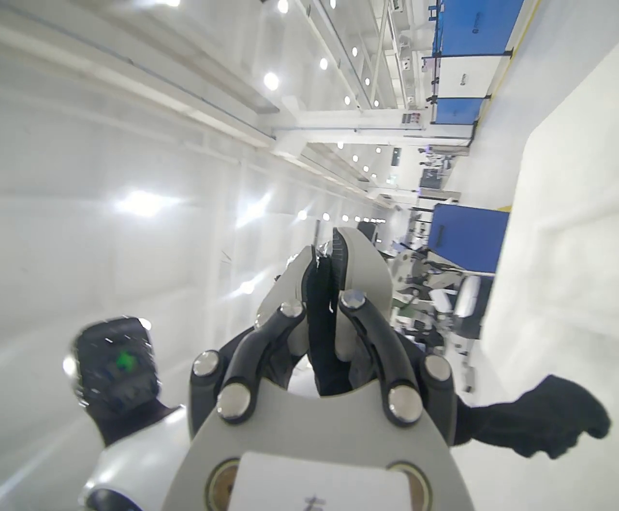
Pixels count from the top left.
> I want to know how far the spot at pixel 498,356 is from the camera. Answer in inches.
21.3
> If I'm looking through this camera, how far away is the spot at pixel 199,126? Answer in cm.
316.2
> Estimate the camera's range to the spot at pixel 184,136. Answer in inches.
119.1
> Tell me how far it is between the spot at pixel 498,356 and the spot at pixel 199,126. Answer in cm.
386.4
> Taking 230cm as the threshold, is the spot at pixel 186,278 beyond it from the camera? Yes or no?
Yes
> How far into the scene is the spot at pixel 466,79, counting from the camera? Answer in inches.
136.8
